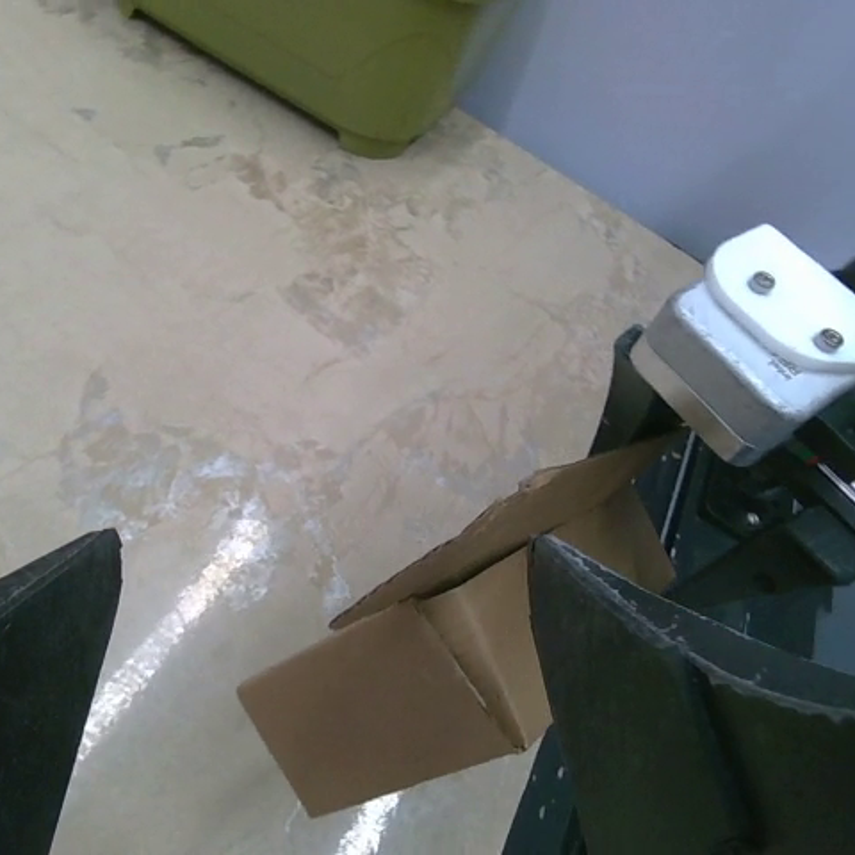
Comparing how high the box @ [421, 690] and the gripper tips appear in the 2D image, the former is lower.
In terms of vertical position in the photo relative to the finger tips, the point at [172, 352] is further up.
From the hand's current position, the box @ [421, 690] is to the right.
